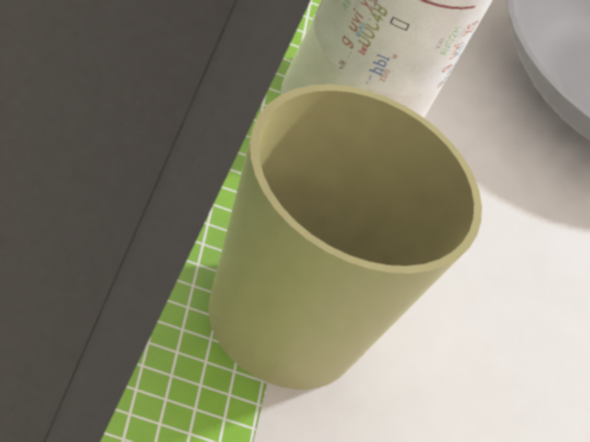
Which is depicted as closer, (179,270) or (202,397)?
(179,270)

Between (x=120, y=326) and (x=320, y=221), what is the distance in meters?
0.285

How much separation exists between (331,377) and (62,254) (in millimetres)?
239

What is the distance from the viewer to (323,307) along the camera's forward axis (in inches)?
22.02

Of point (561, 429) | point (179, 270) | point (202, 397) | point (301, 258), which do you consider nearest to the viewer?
point (179, 270)

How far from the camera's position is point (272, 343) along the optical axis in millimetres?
584

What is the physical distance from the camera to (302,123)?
0.593 m

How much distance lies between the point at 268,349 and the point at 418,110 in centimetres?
14.4

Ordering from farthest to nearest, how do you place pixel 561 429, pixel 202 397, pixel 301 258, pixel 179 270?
pixel 561 429 → pixel 202 397 → pixel 301 258 → pixel 179 270

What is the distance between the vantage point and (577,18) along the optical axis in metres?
0.804

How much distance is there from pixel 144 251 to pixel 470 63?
17.83 inches

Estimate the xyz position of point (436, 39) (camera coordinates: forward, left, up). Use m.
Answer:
(0.649, -0.054, 0.070)

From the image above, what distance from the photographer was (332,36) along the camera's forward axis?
665mm

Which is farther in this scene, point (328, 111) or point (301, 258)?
point (328, 111)

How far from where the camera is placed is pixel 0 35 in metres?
0.436

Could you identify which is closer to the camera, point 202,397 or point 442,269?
point 442,269

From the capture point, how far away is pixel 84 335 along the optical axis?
366 millimetres

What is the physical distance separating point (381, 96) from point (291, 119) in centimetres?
3.4

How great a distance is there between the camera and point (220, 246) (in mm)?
640

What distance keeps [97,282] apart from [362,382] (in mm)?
274

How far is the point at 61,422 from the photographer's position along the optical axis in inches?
15.00

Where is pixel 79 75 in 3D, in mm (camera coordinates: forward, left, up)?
(373, 48, 32)

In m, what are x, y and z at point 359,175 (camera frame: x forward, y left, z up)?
(0.612, -0.024, 0.017)
